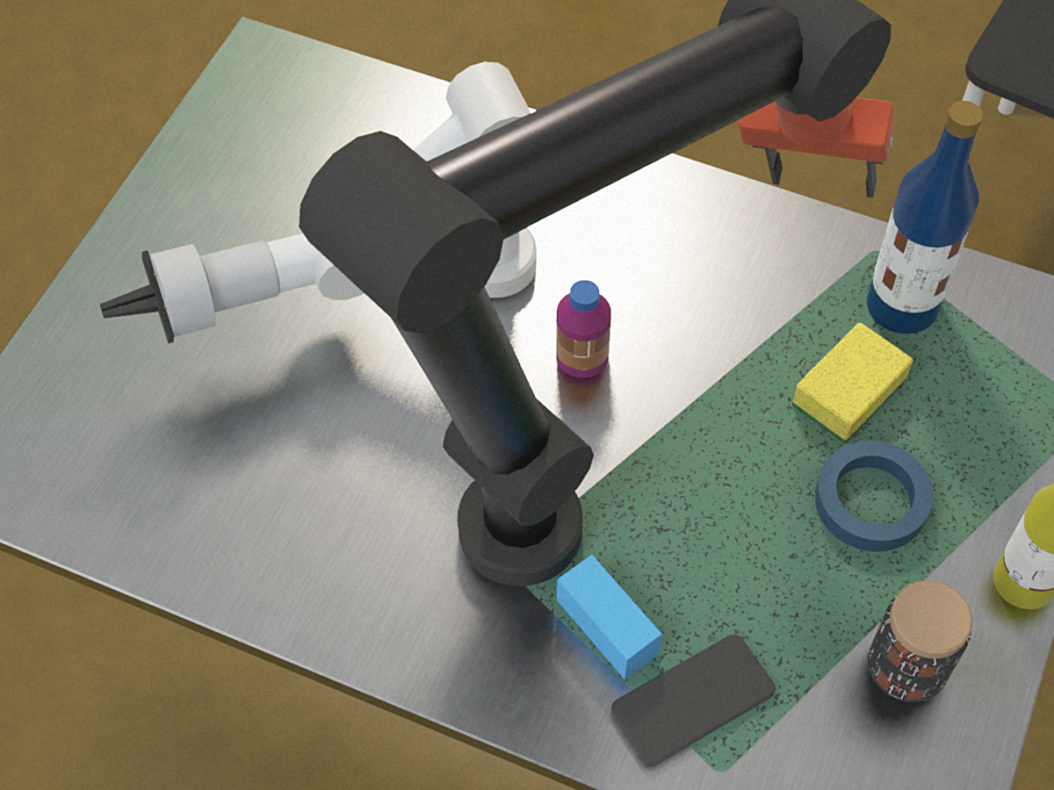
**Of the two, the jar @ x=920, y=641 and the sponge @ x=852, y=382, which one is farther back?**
The sponge

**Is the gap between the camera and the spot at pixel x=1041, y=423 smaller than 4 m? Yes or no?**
Yes

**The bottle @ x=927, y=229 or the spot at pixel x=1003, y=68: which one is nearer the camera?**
The bottle @ x=927, y=229

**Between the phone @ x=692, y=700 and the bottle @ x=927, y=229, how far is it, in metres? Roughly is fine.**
Approx. 0.5 m

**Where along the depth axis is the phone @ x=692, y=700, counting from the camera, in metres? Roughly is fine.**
Approx. 1.5 m

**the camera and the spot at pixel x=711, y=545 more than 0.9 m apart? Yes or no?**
Yes

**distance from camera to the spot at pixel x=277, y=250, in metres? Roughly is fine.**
Approx. 1.6 m

